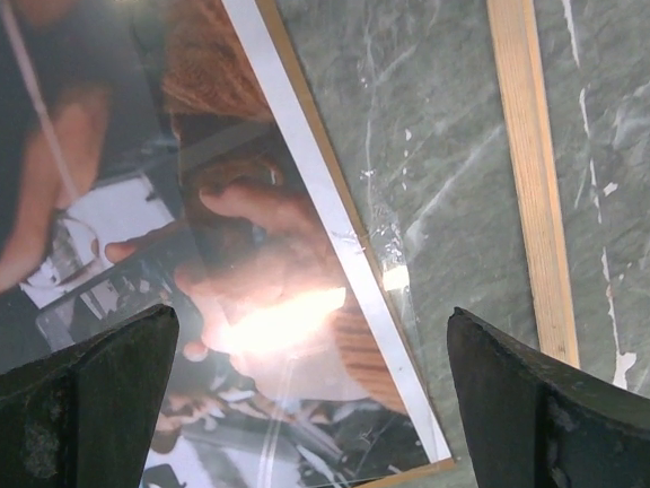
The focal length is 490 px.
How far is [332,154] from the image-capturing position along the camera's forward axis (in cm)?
28.8

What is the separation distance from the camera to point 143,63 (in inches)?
10.87

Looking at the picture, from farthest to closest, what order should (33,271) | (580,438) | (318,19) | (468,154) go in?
(33,271) → (468,154) → (318,19) → (580,438)

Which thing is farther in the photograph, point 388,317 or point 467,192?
point 388,317

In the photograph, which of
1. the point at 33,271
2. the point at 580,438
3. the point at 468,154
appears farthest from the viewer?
the point at 33,271

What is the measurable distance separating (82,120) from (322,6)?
152 mm

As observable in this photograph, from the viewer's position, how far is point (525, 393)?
0.090m

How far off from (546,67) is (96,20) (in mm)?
252

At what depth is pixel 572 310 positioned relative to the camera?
0.319 meters

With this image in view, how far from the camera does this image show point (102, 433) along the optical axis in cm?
10.2

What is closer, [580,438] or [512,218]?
[580,438]

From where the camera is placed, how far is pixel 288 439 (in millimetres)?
354

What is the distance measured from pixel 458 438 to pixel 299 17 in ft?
0.999

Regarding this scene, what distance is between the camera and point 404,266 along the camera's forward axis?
312 millimetres

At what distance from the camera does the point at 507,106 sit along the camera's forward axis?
28.0 cm

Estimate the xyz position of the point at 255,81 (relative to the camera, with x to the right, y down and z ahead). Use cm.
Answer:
(-3.9, -9.1, 27.6)

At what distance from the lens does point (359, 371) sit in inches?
13.13

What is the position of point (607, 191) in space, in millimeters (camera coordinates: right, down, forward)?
(172, -32, 294)

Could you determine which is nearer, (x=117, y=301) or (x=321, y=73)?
(x=321, y=73)

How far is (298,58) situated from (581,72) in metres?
0.160

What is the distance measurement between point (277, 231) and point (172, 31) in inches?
4.97

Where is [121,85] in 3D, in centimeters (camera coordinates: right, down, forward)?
(-11.6, -9.0, 28.0)

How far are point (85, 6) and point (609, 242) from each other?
33.9 cm
